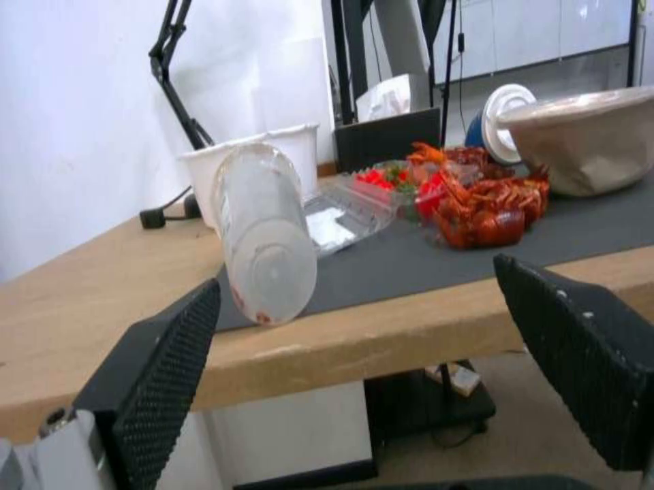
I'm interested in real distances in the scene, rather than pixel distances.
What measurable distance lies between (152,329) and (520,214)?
10.34 inches

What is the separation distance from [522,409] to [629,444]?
1320mm

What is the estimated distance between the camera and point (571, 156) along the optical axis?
0.995ft

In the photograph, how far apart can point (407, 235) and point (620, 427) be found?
0.837 feet

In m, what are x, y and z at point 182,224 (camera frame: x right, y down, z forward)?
(-0.265, -0.039, 0.593)

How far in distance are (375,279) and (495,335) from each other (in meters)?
0.089

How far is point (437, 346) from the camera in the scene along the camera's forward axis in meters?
0.197

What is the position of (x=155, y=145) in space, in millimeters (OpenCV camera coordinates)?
(-428, -199, 805)

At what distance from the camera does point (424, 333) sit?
19.5 centimetres

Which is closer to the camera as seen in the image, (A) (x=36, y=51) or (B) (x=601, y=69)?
(A) (x=36, y=51)

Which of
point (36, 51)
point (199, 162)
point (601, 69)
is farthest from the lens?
point (601, 69)

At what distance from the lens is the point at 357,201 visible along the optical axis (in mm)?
397

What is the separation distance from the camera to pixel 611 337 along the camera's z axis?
0.241ft

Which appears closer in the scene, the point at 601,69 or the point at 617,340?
the point at 617,340

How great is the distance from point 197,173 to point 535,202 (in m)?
0.407

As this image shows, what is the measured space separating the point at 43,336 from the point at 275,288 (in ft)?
0.737

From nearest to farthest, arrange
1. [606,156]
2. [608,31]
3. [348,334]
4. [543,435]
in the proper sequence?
[348,334] < [606,156] < [543,435] < [608,31]

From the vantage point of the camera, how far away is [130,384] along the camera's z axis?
70mm

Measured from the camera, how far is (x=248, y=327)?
0.228 m

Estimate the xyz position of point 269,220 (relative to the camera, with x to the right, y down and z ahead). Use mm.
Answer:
(-37, -15, 205)

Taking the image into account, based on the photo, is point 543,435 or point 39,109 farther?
point 543,435

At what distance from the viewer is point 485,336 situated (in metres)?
0.195

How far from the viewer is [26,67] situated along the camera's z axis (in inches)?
29.68
